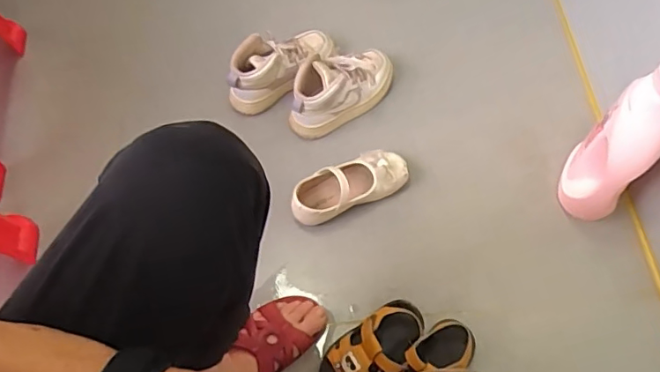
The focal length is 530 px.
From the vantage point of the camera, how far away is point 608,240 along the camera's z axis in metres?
0.79

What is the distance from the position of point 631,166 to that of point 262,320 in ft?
1.67

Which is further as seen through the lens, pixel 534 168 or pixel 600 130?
pixel 534 168

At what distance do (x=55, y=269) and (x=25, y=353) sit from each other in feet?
0.19

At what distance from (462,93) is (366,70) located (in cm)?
16.5

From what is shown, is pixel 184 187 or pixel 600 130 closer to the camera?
pixel 184 187

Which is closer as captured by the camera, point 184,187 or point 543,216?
point 184,187

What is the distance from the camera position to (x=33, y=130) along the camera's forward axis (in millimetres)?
851

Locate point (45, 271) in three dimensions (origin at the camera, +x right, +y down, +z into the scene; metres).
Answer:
(-0.196, 0.059, 0.373)

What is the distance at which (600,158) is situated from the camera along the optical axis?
0.70 metres

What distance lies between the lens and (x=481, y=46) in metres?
0.92

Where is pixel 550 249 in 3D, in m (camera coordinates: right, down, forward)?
(0.329, 0.094, 0.786)

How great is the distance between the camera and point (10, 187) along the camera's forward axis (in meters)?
0.83

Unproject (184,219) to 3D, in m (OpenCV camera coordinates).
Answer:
(-0.103, 0.024, 0.383)

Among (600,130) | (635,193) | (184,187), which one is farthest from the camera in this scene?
(635,193)

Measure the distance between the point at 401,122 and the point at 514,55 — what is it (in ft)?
0.85

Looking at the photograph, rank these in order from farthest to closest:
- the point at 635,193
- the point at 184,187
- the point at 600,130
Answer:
1. the point at 635,193
2. the point at 600,130
3. the point at 184,187

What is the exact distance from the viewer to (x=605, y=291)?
74.5 cm

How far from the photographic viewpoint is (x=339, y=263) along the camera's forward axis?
77.7 cm

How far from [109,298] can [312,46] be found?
63.3cm

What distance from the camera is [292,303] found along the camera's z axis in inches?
28.86

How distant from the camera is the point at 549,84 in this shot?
0.91 meters

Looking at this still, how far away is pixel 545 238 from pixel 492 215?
0.281ft
